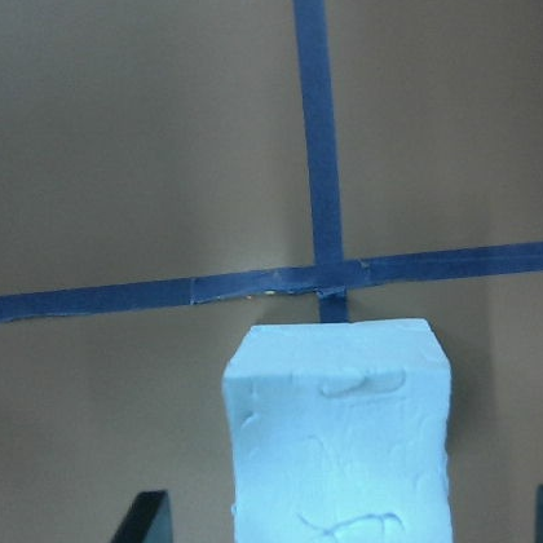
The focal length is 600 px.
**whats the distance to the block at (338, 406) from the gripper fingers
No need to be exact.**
0.03 m

